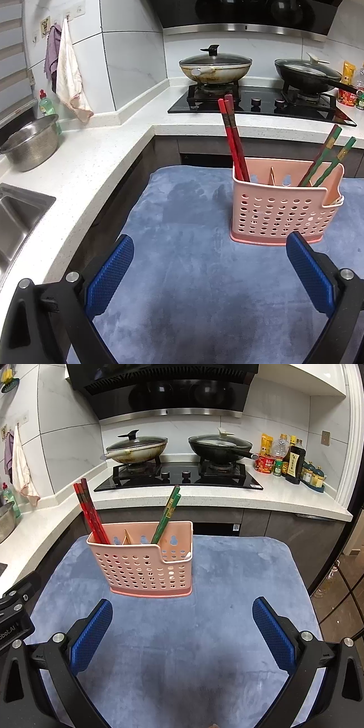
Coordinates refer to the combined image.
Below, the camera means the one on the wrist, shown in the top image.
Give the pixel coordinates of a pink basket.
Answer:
(282, 213)

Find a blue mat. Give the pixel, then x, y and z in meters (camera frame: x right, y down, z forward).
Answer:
[195, 290], at (0.017, 0.177, 0.287)

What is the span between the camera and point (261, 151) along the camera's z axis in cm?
62.7

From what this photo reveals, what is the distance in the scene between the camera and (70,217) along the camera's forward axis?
0.36 metres

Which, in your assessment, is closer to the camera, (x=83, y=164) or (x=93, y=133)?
(x=83, y=164)

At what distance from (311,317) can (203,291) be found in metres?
0.18

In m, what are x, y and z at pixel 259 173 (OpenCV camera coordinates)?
(0.126, -0.014, 0.306)

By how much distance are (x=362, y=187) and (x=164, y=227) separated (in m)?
0.53

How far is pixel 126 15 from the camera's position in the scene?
0.57 m

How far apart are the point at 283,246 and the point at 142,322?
0.28m

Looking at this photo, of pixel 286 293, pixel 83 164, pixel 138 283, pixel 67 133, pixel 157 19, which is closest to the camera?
pixel 286 293

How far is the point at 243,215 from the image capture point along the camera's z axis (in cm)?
30.1

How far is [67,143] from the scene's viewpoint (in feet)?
2.15

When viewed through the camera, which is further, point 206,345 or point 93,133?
point 93,133

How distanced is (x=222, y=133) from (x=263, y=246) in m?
0.40

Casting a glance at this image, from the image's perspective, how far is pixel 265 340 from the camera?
20.1 centimetres

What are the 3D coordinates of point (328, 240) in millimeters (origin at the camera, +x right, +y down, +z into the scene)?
(281, 119, 298)

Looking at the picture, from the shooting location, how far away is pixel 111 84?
24.29 inches

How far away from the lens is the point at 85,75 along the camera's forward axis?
1.960 ft
